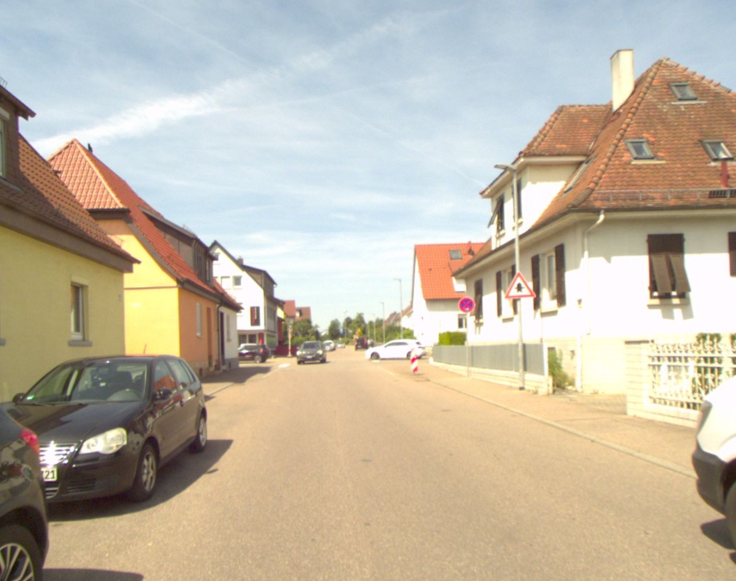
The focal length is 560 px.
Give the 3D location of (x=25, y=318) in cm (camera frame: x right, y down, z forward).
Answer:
(-606, 50, 933)

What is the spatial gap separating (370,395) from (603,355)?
6.27 metres

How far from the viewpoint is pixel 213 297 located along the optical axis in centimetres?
2479

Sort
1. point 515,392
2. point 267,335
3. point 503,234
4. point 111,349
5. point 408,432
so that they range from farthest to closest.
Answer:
1. point 267,335
2. point 503,234
3. point 515,392
4. point 111,349
5. point 408,432

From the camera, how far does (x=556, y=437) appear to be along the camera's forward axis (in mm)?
9401

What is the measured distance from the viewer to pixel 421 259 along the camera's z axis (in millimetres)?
48579

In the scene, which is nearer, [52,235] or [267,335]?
[52,235]

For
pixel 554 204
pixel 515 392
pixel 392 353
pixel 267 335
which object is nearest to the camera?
pixel 515 392

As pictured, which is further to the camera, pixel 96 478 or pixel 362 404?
pixel 362 404

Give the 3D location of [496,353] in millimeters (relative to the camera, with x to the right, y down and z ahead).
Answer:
(4137, 2149, 18673)

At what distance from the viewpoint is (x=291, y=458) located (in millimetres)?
7741

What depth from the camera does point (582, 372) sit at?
14563 mm

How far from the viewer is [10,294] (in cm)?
886

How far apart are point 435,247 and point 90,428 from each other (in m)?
46.0

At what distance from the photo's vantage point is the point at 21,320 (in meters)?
9.14

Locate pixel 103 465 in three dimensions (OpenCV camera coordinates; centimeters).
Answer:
(-243, 159, 475)

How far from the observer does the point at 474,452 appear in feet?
26.6

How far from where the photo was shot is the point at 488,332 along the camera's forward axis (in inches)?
903

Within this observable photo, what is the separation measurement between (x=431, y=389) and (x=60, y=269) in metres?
11.8

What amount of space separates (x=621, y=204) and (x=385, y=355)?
88.1 feet

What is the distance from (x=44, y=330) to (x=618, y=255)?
1348 centimetres

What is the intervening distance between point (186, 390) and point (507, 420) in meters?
6.70

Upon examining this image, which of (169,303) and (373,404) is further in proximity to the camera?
(169,303)
